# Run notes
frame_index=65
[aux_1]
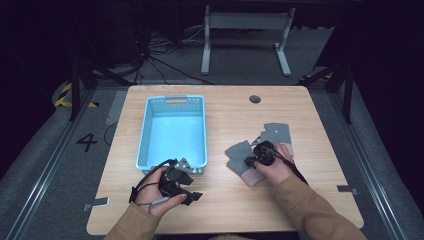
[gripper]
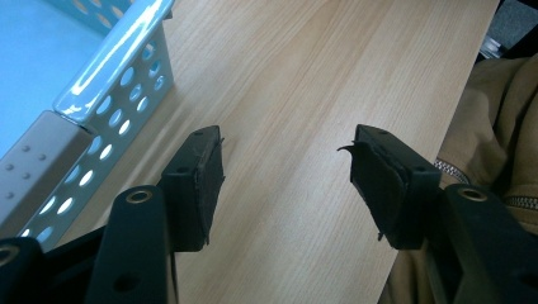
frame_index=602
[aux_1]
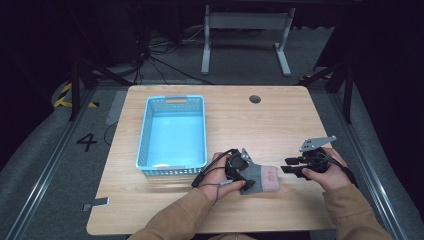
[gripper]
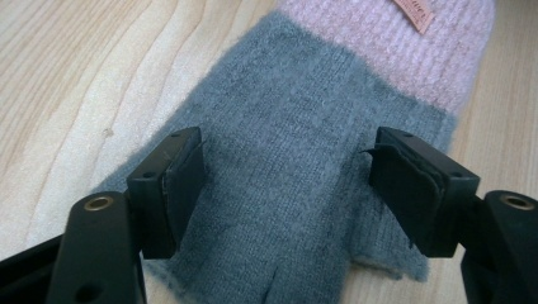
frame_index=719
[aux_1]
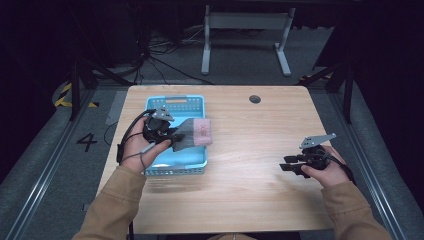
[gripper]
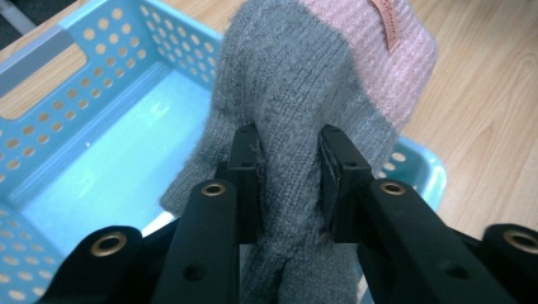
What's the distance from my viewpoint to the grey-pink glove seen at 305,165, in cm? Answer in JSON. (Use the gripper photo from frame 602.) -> {"result_cm": 10.3}
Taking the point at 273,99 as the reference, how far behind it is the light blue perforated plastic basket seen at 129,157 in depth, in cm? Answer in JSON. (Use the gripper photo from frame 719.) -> {"result_cm": 15.6}
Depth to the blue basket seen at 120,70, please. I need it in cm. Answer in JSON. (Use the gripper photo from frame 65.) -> {"result_cm": 8.5}
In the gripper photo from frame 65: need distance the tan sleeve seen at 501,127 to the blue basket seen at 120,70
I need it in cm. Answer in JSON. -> {"result_cm": 26.6}
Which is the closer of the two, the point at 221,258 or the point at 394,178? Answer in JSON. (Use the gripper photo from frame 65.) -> {"result": "point at 394,178"}
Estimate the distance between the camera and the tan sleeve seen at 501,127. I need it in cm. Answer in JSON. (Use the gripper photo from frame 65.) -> {"result_cm": 21.7}
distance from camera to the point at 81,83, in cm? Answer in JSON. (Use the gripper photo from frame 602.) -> {"result_cm": 12.3}
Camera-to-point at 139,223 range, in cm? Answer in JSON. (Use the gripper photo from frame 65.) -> {"result_cm": 6.3}
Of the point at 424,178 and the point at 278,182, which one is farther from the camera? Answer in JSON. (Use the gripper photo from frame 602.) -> {"result": "point at 278,182"}
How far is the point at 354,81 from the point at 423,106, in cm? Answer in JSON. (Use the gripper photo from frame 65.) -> {"result_cm": 5.7}
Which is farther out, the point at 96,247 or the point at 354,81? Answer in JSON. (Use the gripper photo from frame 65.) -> {"result": "point at 354,81"}
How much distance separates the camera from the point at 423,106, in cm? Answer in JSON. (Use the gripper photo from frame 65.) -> {"result_cm": 20.5}
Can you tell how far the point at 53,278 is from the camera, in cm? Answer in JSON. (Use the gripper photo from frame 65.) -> {"result_cm": 6.2}
